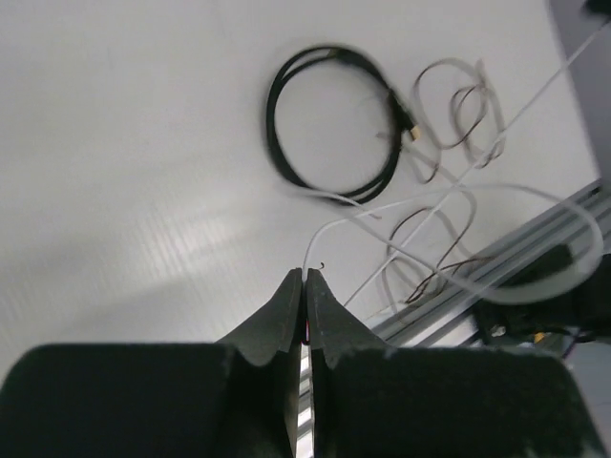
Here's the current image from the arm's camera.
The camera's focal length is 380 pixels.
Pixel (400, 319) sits 37.8 cm from the camera.
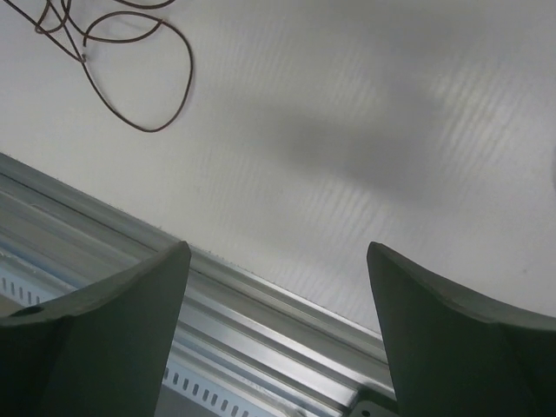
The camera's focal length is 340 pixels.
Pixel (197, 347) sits 30.0 cm from the camera.
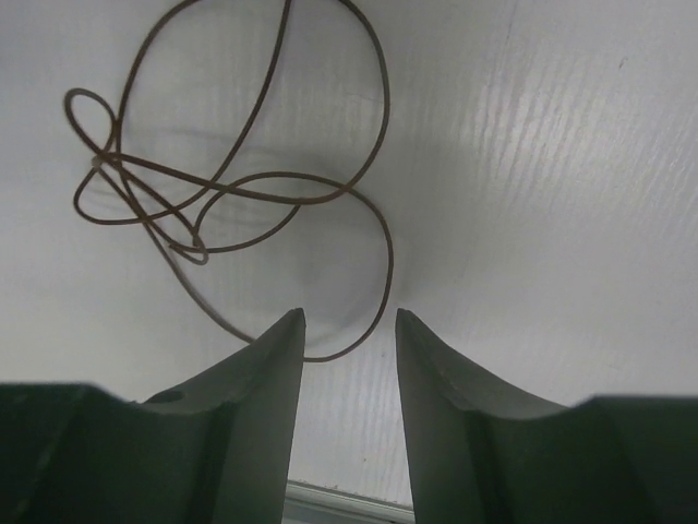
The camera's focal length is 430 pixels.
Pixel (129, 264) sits 16.9 cm from the camera.
